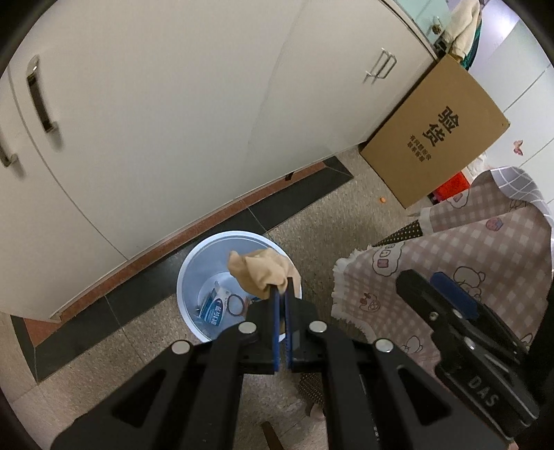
| nearer to lens (the crumpled tan cloth at <259, 271> / the dark floor strip at <277, 204>) | crumpled tan cloth |
| the brown cardboard box at <432, 135> distance from lens (meters) | 0.764 |
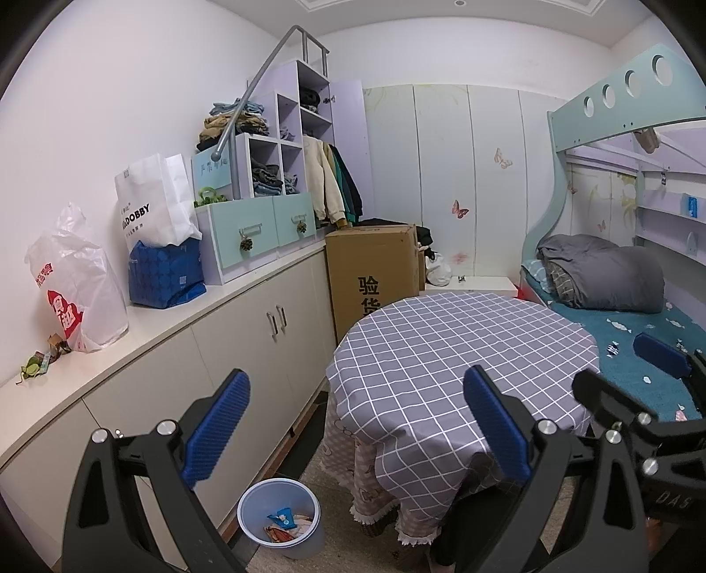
| nearer to lens (the round table at <463, 334> / pixel <213, 225>) | round table at <463, 334> |
| pixel <373, 447> distance from lens (meters) | 0.387 |
